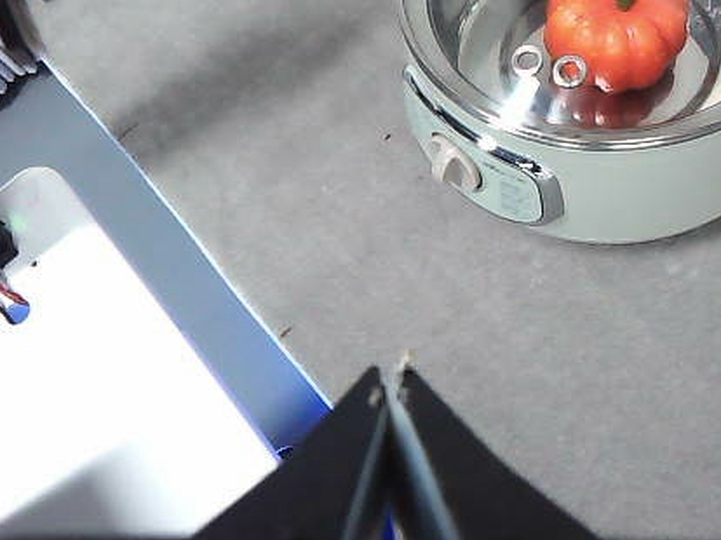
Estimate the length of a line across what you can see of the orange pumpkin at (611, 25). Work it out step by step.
True size ≈ 7.7 cm
Edges: (545, 25), (685, 25)
Size in pixels = 685 - 545 = 140 px
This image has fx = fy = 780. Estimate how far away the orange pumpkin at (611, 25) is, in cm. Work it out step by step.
Distance from the camera = focal length × true size / size in pixels = 780 × 7.7 / 140 = 42.9 cm
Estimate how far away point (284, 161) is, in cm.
57.8
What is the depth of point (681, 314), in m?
0.472
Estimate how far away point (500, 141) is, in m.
0.408
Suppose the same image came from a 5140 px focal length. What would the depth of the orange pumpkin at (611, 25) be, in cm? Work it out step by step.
Distance from the camera = focal length × true size / size in pixels = 5140 × 7.7 / 140 = 282.7 cm
